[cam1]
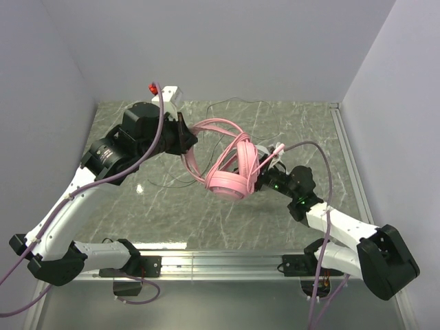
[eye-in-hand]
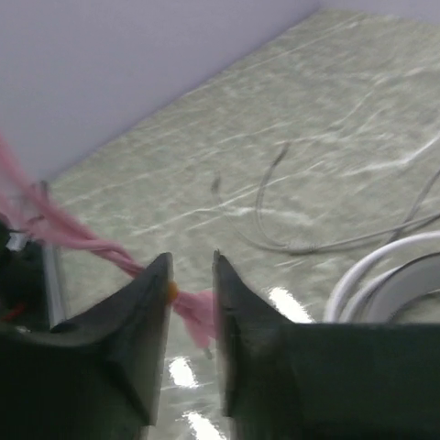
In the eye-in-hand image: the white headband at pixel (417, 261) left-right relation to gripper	Right.
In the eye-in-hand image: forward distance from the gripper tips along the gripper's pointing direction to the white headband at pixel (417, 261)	7.5 cm.
